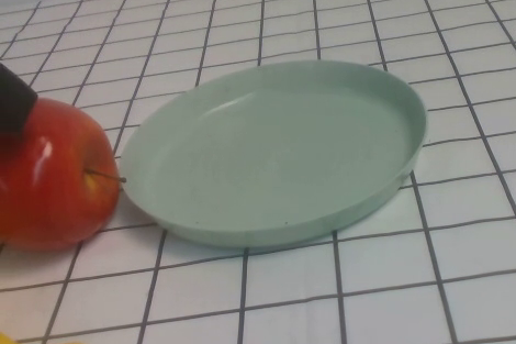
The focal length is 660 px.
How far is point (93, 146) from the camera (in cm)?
37.2
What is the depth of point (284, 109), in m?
0.47
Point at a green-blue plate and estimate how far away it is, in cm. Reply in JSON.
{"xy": [276, 148], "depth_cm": 43.3}
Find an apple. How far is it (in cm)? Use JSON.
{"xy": [49, 177], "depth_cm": 34.4}
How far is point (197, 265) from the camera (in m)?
0.36
